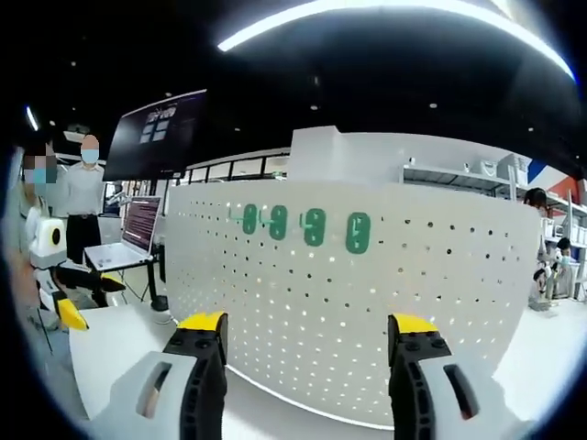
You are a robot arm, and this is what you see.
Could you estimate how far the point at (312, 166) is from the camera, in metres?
Depth: 2.79 metres.
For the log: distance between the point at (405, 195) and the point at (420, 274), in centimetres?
About 8 centimetres apart.
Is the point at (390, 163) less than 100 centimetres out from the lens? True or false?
False.
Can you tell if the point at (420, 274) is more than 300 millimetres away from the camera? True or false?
False.
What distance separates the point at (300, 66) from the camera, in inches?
Its depth is about 67 inches.
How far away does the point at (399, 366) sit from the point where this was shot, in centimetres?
6 centimetres, roughly.
